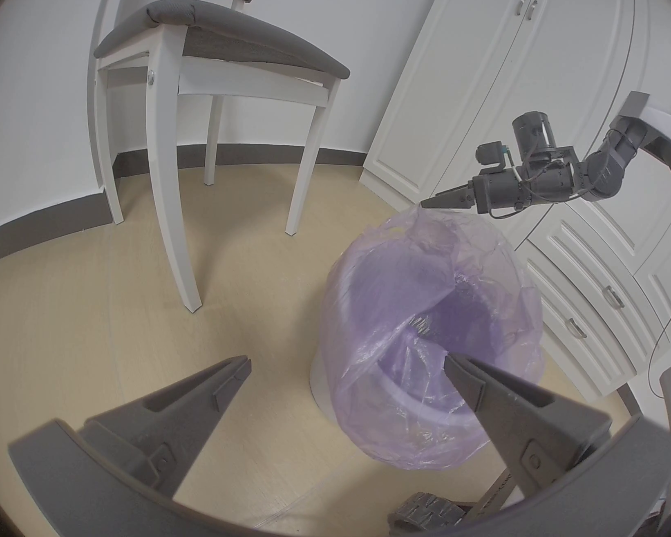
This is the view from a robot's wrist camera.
Looking at point 526,237 and point 174,320, the one further back is point 526,237.
Looking at point 343,357 and point 423,109, the one further back is point 423,109.
Looking at point 512,200 and point 298,204, the one further back is point 298,204.
Point 272,206 is at a depth of 66.4 cm.
Straight-line distance, point 423,109 to point 298,204: 68.4 cm.
The vector from point 174,320 to point 272,206 has a length of 45.7 cm.
